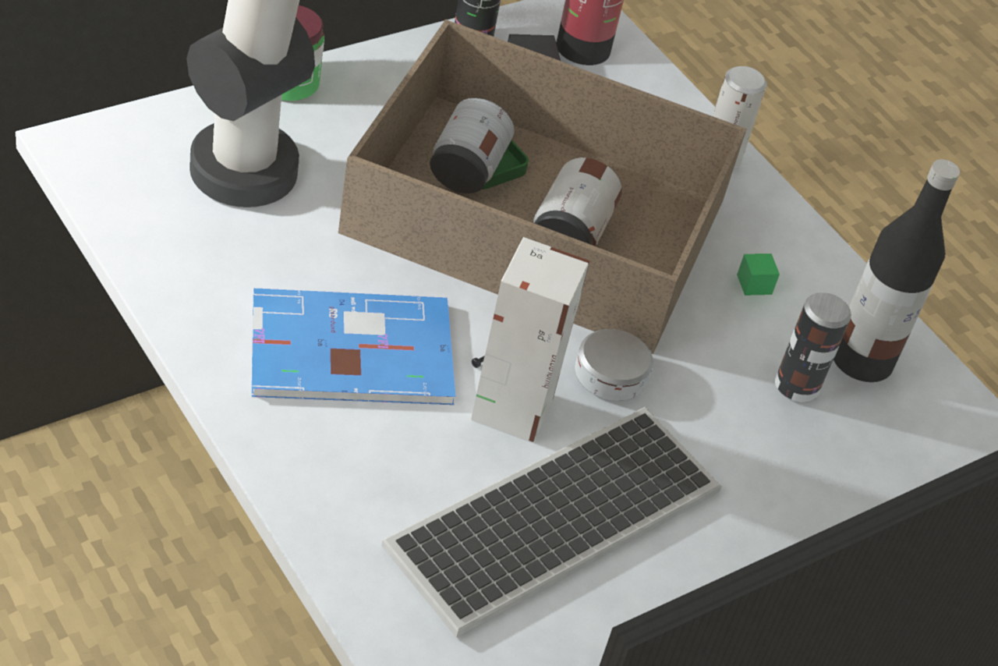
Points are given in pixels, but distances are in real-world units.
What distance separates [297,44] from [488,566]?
0.646 metres

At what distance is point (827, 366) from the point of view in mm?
2063

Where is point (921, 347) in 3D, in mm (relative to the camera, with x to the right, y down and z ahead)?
(506, 17, 2196)

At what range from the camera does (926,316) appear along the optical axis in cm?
351.7

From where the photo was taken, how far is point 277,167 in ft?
7.176

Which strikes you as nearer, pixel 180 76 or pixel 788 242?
pixel 788 242

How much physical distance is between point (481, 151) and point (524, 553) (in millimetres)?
541

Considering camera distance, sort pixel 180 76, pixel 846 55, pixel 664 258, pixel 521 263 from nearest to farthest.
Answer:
1. pixel 521 263
2. pixel 664 258
3. pixel 180 76
4. pixel 846 55

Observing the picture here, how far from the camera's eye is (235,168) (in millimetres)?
2169

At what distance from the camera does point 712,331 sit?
216.1 cm

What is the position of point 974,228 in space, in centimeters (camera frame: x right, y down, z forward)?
(96.2, -21.1, 371.6)

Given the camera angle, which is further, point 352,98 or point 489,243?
point 352,98

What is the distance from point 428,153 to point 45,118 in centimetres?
60.3

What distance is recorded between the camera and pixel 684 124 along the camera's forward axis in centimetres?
225.9

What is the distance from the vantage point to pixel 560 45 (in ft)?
8.108

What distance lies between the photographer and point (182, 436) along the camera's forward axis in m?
3.040

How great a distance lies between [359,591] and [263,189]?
0.559m

